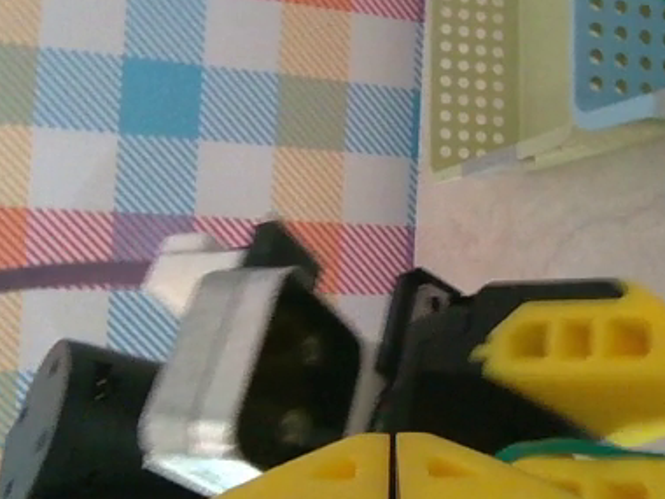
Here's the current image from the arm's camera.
(1) Estimate the distance from the camera to the spot at pixel (34, 468).
(1) 0.334 metres (2) 0.548 metres (3) 0.203 metres
Solution: 3
(2) Calculate the distance from the spot at pixel (34, 468) to the spot at pixel (382, 305).
(1) 0.396 metres (2) 1.953 metres (3) 1.147 metres (4) 0.674 metres
Solution: 4
(3) Looking at this photo, what's the depth of the spot at pixel (6, 147)?
(1) 2.348 metres (2) 1.327 metres (3) 0.423 metres (4) 0.749 metres
Solution: 4
(4) Between the spot at pixel (650, 51) and the spot at pixel (6, 147), what's the distance?
(1) 0.650 metres (2) 0.355 metres (3) 0.194 metres
Solution: 1
(5) Camera-to-spot at pixel (650, 51) range?
(1) 0.363 metres (2) 1.193 metres (3) 0.658 metres
Solution: 1
